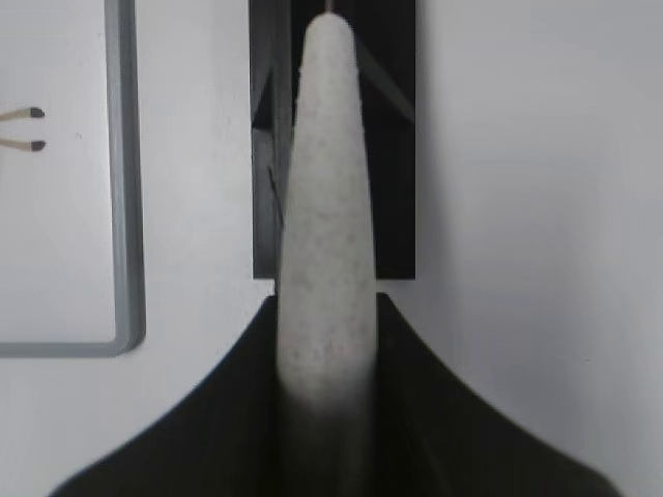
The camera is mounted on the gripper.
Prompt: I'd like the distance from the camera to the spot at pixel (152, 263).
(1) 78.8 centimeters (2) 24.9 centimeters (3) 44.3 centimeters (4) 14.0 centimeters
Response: 2

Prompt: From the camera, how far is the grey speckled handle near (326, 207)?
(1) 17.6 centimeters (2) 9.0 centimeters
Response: 2

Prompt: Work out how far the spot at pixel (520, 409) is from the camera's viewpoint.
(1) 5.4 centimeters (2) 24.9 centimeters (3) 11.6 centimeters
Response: 2

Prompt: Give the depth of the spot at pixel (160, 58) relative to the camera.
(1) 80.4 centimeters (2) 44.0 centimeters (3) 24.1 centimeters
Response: 3

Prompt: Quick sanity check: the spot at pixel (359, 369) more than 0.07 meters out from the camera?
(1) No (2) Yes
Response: 2

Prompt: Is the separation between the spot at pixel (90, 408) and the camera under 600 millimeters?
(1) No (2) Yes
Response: 2

